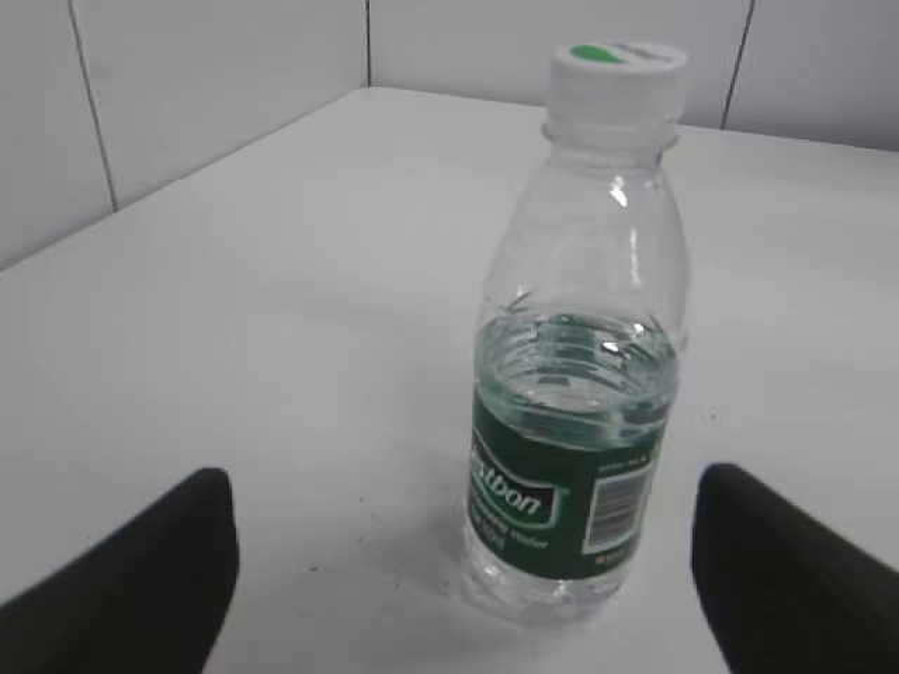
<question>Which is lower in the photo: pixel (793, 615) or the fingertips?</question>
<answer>Pixel (793, 615) is lower in the photo.</answer>
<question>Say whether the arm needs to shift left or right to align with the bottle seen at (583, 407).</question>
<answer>Right, judging by the image.</answer>
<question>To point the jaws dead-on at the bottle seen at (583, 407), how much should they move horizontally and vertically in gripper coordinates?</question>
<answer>It's 1 in right and 1 in down.</answer>
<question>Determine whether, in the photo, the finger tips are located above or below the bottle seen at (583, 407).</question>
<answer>In the photo, the finger tips are below the bottle seen at (583, 407).</answer>
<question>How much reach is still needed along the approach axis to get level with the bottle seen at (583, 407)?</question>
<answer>4 in in the pointing direction.</answer>
